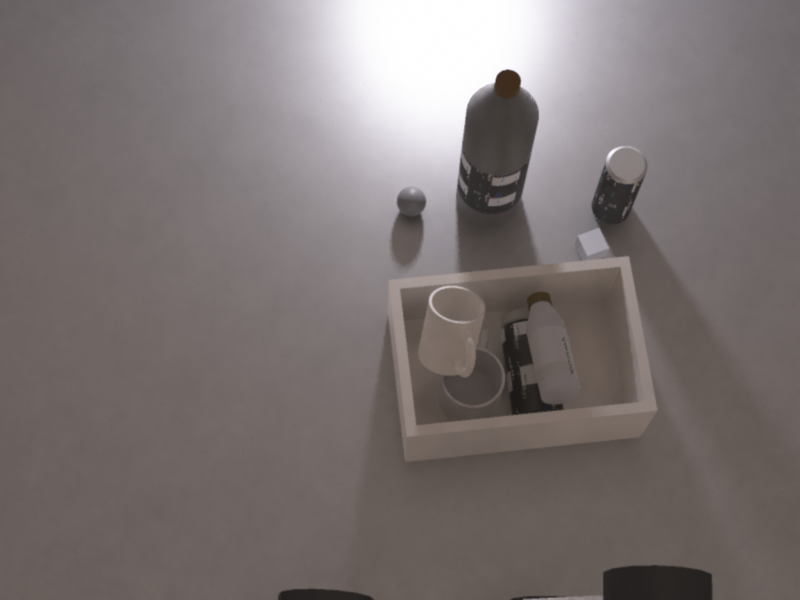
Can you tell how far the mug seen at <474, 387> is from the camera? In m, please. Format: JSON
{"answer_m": 1.74}
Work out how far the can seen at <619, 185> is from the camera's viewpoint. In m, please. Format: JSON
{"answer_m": 1.72}
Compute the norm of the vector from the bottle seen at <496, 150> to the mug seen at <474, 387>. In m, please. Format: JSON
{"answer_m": 0.31}
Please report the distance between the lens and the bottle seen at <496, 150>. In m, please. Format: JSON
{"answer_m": 1.63}
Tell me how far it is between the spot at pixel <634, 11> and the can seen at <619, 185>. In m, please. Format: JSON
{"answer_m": 0.36}
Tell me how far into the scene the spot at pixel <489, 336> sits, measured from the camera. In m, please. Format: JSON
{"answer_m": 1.77}
